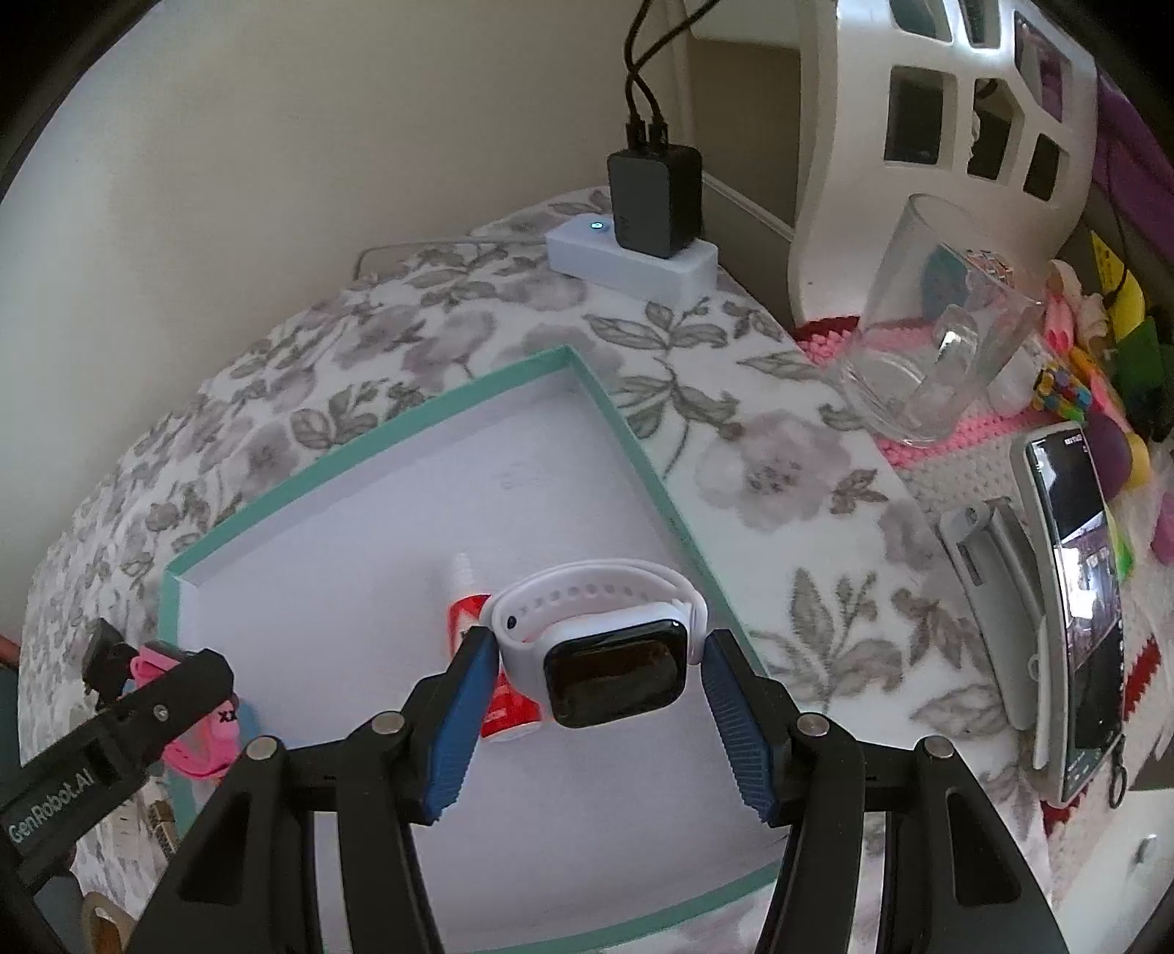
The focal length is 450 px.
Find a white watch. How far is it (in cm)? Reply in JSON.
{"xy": [625, 624], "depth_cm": 9.9}
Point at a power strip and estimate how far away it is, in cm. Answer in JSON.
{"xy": [585, 249], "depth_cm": 25.3}
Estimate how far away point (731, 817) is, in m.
0.125
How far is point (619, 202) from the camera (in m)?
0.209
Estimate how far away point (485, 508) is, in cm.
19.8
